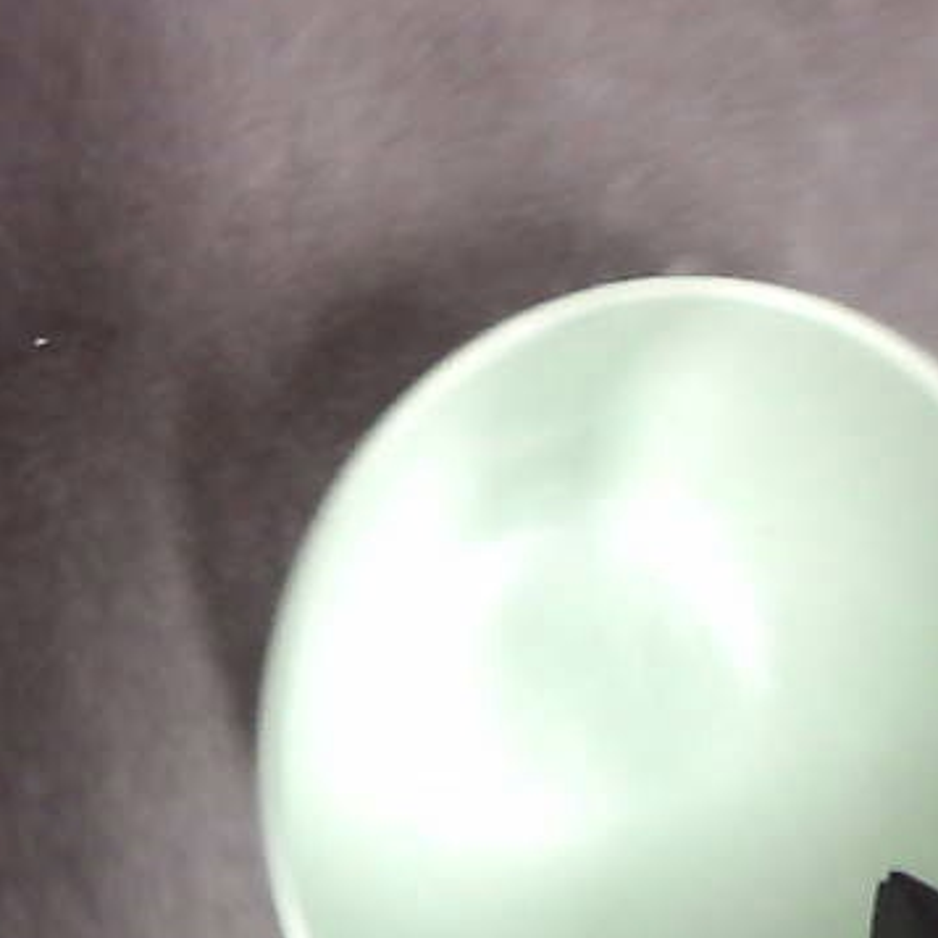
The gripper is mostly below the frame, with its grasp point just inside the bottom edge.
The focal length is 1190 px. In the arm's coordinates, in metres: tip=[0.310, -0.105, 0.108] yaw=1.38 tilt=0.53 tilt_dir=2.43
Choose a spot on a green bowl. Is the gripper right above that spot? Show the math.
Green bowl: pixel (689, 624)
Going straight down, the gripper lands at: (302, 843)
Error right in the picture ≈ 0.075 m
Error up in the picture ≈ 0.039 m
Picture right, in the arm's axes = (cos(yaw), sin(yaw)) = (cos(1.38), sin(1.38)) = (0.190, 0.982)
Picture up, in the arm's axes = (-sin(yaw), cos(yaw)) = (-0.982, 0.190)
Move = error right × picture right + error up × picture up = 0.075 × (0.190, 0.982) + 0.039 × (-0.982, 0.190) = (-0.024, 0.081) m
Target = tip + move = (0.310, -0.105) + (-0.024, 0.081) = (0.286, -0.024) m
Length of the move = √((-0.024)² + 0.081²) = 0.084 m
Lined up (within 0.02 m)? 0.084 ≥ 0.02, so no
